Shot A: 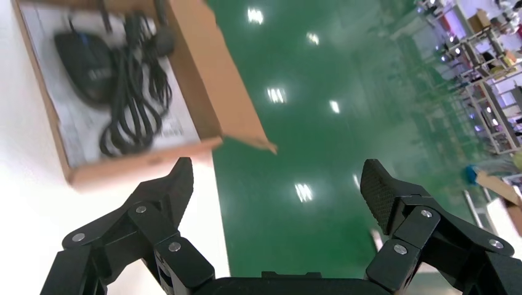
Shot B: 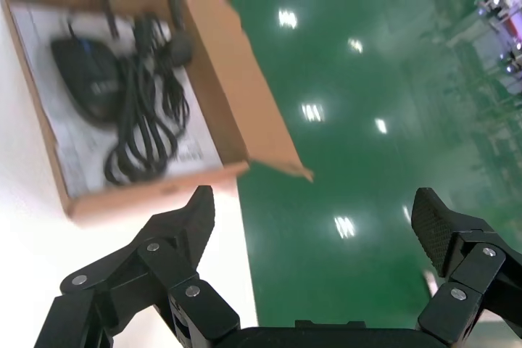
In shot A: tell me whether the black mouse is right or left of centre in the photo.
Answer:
Left
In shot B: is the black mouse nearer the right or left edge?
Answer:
Left
